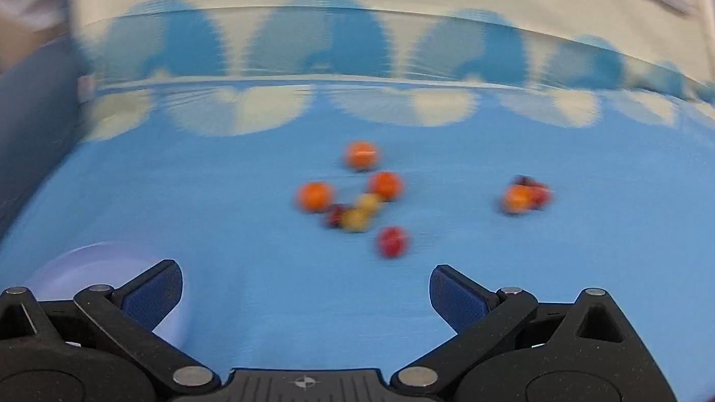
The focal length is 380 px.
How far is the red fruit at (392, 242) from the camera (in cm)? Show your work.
Actual size ≈ 3.4 cm
Endpoints: (392, 226), (392, 258)
Apparent size = 258 - 226 = 32 px
Depth = focal length * actual size / apparent size = 380 * 3.4 / 32 = 40.4 cm
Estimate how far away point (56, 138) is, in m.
0.547
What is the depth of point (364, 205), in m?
0.431
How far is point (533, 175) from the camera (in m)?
0.480
